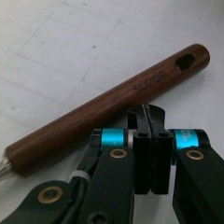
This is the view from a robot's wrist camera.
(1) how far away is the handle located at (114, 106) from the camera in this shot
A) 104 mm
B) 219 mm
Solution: A
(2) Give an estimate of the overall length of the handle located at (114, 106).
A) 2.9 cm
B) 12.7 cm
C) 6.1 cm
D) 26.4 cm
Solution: B
